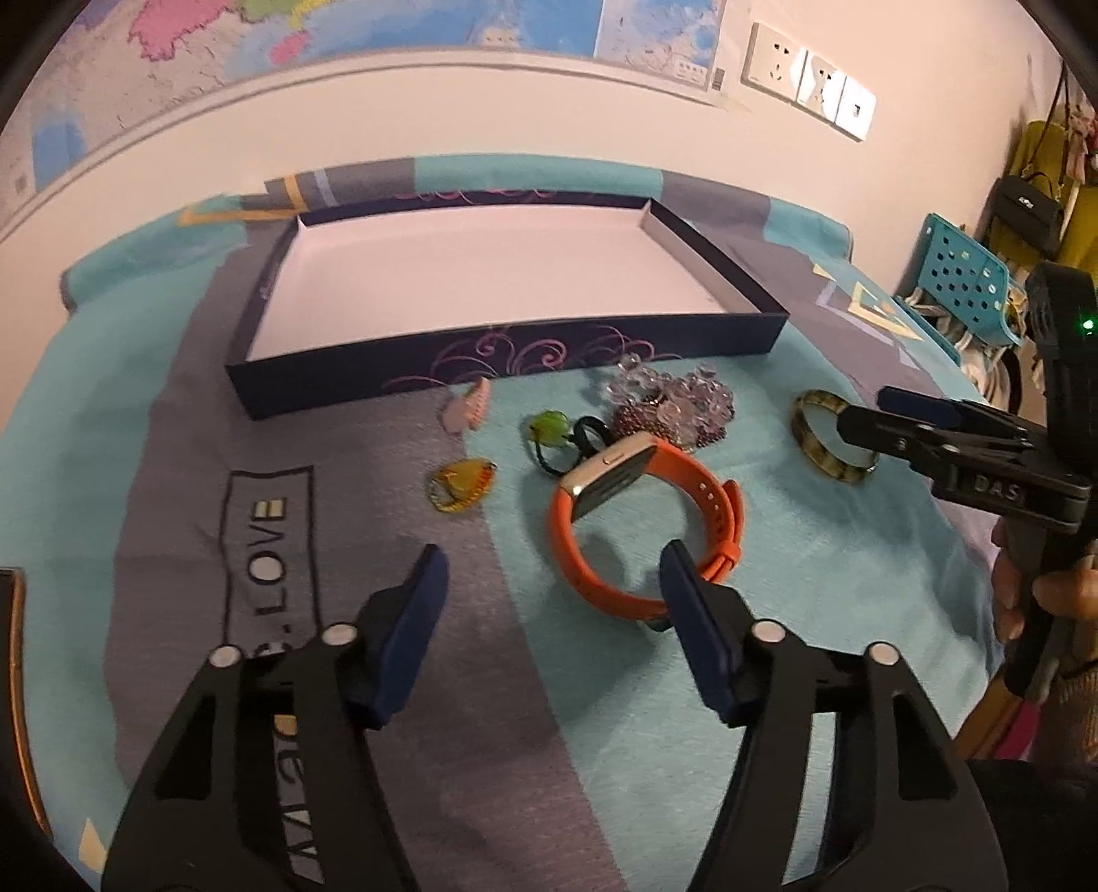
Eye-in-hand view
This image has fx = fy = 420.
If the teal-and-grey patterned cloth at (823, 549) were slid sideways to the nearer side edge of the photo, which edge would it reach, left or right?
right
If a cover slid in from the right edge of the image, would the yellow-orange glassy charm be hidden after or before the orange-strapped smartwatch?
after
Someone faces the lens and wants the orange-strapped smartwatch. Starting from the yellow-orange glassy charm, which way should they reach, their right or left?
left
